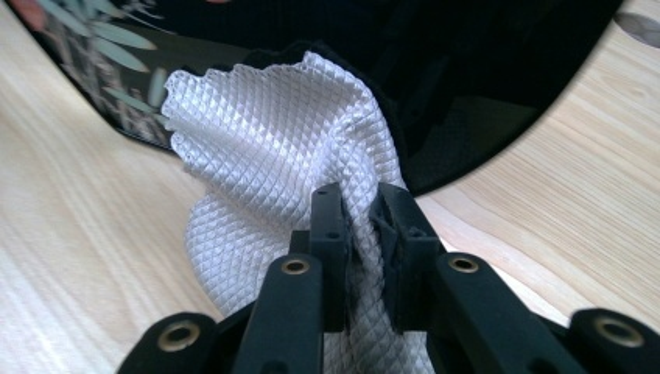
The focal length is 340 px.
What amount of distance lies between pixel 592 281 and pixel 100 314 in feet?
0.624

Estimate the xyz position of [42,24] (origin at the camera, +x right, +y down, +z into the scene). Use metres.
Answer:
(-0.099, -0.057, 0.117)

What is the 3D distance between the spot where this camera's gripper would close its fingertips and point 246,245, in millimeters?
38

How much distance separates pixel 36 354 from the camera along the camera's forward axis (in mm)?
102

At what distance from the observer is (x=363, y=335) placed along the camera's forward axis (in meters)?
0.085

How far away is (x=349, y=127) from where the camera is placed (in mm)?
98

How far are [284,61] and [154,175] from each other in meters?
0.076

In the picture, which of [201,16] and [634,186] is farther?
[634,186]

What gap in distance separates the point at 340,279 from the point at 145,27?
0.097m

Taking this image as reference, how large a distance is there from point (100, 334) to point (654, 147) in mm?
286

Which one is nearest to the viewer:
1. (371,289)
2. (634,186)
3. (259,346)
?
(259,346)

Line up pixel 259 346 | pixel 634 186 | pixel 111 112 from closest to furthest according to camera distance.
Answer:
pixel 259 346 → pixel 111 112 → pixel 634 186

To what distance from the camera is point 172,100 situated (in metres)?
0.104

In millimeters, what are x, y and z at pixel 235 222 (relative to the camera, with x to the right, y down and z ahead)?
(-32, 12, 117)

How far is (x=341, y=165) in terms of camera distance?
0.100 metres

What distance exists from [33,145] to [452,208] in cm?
18.1

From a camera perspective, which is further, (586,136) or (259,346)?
(586,136)

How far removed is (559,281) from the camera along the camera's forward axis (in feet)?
0.461

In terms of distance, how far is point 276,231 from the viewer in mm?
117

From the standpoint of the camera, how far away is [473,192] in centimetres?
15.9

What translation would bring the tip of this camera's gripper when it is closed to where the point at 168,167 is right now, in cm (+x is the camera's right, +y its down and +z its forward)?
(-7.7, -1.7, 3.1)

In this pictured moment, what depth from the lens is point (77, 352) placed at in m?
0.104

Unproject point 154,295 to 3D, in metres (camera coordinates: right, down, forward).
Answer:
(-0.060, 0.037, 0.116)

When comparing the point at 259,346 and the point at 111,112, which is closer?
the point at 259,346

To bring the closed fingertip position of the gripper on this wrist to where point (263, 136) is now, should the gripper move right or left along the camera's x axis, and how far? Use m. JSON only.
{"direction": "left", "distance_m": 0.030}

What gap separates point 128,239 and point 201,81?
0.222 feet

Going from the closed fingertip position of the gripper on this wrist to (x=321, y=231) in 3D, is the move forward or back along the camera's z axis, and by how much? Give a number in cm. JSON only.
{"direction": "back", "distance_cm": 3.4}
